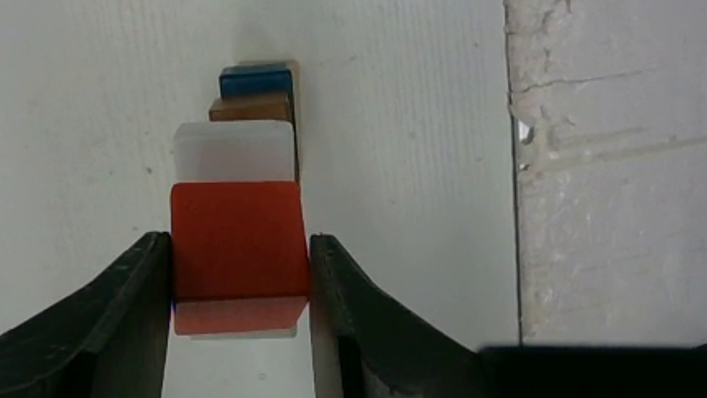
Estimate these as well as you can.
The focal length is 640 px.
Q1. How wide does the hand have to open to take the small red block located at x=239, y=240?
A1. About 2.9 cm.

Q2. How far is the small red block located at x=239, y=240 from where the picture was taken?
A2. About 14.0 cm.

